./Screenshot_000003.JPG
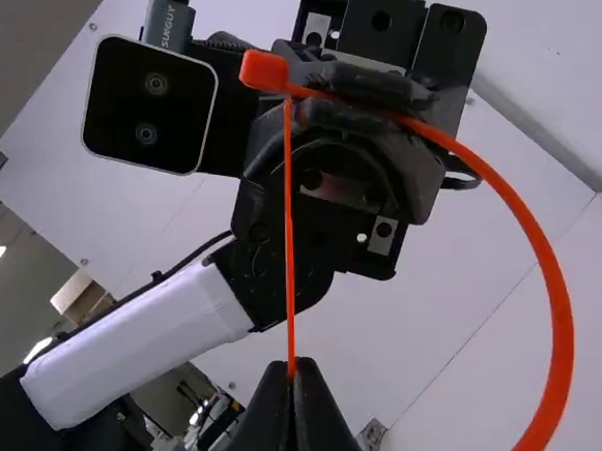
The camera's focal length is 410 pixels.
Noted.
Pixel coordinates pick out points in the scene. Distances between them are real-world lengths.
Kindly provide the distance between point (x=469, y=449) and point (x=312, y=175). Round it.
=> Around 24 inches.
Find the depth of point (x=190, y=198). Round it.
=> Point (x=190, y=198) sits about 31 inches away.
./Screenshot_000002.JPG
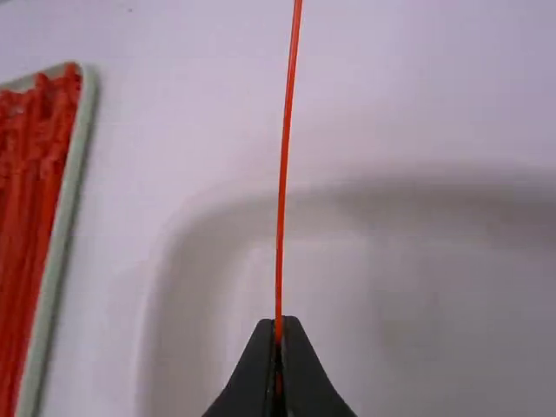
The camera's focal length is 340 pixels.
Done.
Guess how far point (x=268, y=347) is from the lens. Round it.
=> Maybe 3 inches.
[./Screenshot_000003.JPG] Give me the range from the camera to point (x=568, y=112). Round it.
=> Point (x=568, y=112) sits about 27 inches away.
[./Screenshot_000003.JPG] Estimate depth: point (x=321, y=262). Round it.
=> 6 inches, roughly.
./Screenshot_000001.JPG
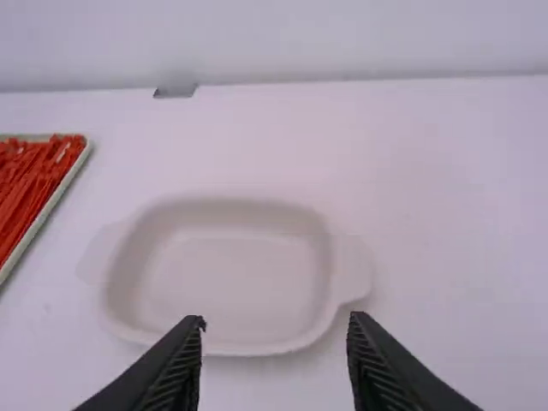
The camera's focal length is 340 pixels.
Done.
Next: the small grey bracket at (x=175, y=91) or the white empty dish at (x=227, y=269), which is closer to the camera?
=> Should be the white empty dish.
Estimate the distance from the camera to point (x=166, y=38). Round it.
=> I'd estimate 20 inches.
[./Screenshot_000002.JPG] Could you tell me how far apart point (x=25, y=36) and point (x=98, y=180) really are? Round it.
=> I get 9 inches.
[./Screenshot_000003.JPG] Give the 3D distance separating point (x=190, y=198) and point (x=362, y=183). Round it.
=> Around 28 inches, point to point.
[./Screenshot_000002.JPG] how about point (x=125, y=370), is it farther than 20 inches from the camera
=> No
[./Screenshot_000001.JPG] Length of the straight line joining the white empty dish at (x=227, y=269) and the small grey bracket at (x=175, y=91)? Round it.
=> roughly 14 inches
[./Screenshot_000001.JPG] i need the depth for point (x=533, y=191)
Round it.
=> It's 13 inches away.
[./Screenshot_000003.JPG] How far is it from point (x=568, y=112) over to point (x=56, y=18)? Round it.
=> About 81 inches.
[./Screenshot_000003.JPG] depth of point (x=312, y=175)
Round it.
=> Somewhere near 5 inches.
